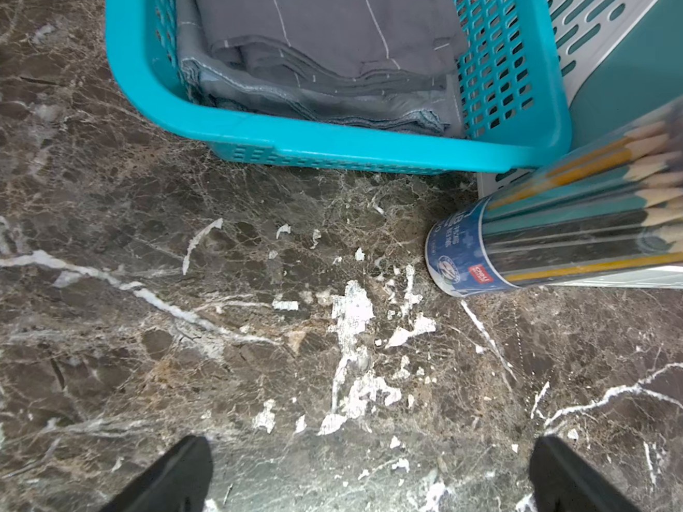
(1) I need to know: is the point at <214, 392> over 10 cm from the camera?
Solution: Yes
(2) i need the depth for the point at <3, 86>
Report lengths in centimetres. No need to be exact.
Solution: About 22 cm
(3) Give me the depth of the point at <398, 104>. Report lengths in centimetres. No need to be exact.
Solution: About 25 cm
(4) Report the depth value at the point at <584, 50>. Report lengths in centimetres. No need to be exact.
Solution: About 22 cm
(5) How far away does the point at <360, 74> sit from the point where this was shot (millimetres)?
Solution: About 221 mm
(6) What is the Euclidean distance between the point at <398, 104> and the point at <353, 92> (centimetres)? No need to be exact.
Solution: About 4 cm
